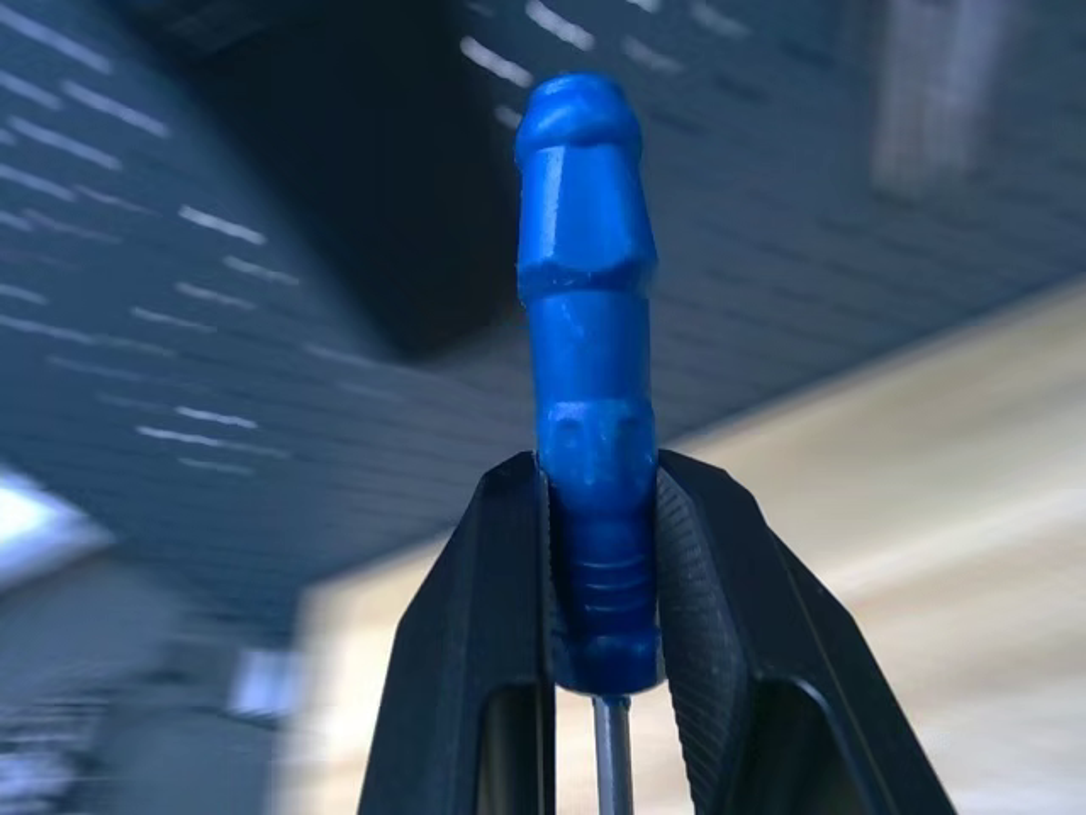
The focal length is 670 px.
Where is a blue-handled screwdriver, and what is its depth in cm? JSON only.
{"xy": [586, 262], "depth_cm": 9.1}
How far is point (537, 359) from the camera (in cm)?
9.6
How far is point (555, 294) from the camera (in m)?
0.093
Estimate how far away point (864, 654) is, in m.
0.064
